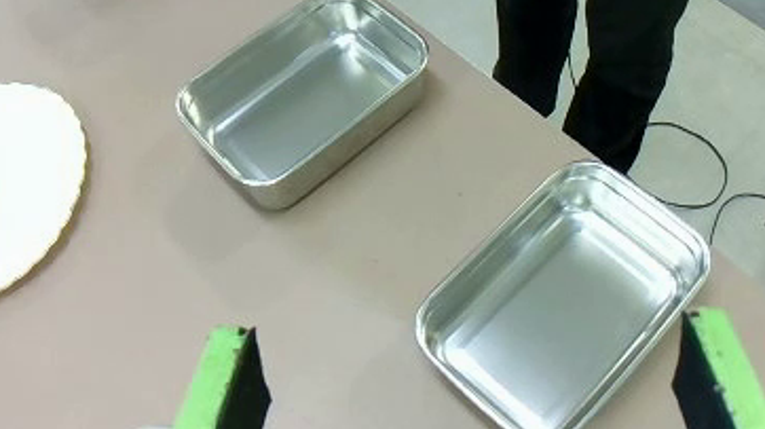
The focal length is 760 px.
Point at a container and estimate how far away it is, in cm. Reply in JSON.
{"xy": [548, 318], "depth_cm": 52.1}
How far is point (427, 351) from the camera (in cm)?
47.3
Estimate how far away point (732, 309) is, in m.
0.513
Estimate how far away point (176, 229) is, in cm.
57.3
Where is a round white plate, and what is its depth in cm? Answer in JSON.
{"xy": [17, 132], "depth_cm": 62.5}
